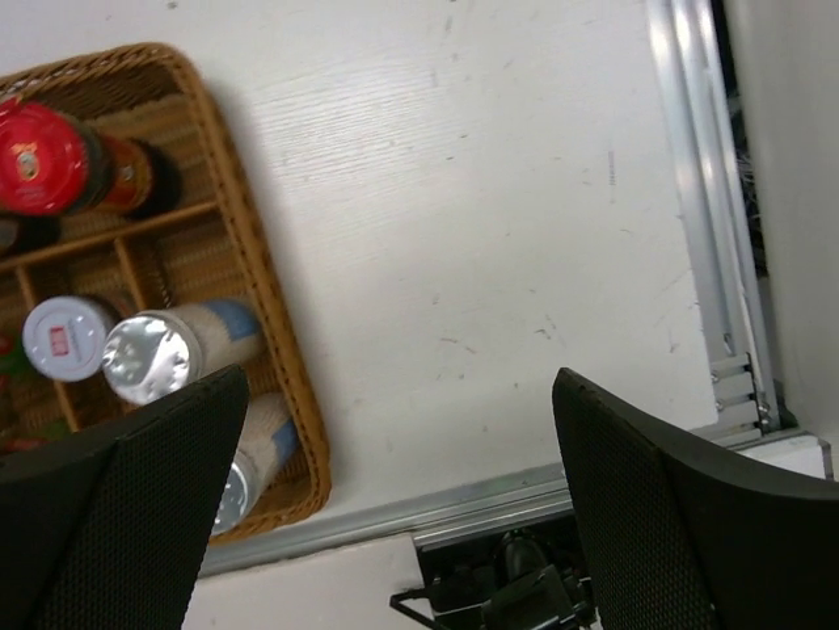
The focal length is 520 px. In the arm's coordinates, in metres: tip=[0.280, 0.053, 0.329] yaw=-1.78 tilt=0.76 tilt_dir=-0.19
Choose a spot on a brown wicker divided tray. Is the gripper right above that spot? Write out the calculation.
Brown wicker divided tray: pixel (197, 252)
Spot straight below the gripper: (418, 297)
Gap right in the image ≈ -0.197 m
Gap up in the image ≈ 0.038 m
Image right, in the arm's axes = (cos(yaw), sin(yaw)) = (cos(-1.78), sin(-1.78)) = (-0.208, -0.978)
Image up, in the arm's axes = (-sin(yaw), cos(yaw)) = (0.978, -0.208)
Move = gap right · image right + gap up · image up = -0.197 · (-0.208, -0.978) + 0.038 · (0.978, -0.208) = (0.078, 0.185) m
Goal = tip + move = (0.280, 0.053) + (0.078, 0.185) = (0.358, 0.238) m
Distance to move = √(0.078² + 0.185²) = 0.201 m
Lined up (within 0.02 m)? 0.201 ≥ 0.02, so no
